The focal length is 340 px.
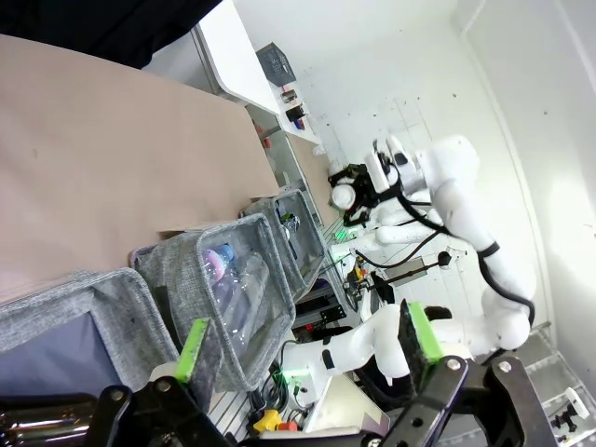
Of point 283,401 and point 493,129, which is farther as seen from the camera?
point 493,129

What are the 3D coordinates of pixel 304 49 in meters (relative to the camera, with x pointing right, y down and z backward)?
(0.066, -1.710, -2.927)

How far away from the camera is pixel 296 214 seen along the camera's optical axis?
1.006 metres

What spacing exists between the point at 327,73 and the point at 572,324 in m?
3.762

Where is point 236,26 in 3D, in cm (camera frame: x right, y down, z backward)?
(-29.0, -94.6, -137.0)

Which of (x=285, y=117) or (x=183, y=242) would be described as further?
(x=285, y=117)

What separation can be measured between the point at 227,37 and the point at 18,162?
114.6cm

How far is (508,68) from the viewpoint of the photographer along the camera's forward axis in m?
2.448

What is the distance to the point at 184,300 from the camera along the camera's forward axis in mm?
383

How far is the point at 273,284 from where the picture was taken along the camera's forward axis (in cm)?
66.4

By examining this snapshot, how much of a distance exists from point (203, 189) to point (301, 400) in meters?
0.682

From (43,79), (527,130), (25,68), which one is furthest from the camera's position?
(527,130)

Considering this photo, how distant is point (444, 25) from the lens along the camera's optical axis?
291.7 centimetres

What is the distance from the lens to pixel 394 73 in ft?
10.344

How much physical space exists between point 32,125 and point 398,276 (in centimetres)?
281.6

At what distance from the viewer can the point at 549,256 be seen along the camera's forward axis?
113.40 inches

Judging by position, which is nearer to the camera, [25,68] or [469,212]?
[25,68]

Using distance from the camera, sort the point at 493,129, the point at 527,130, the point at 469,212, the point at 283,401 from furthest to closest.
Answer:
the point at 493,129, the point at 527,130, the point at 283,401, the point at 469,212

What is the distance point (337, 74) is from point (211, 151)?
297.9 cm

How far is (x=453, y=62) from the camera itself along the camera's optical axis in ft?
9.805

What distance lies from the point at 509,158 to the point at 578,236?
1.144m

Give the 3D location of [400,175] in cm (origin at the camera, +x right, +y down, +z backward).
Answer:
(20.9, -10.8, -66.1)

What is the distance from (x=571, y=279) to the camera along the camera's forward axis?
2.527m
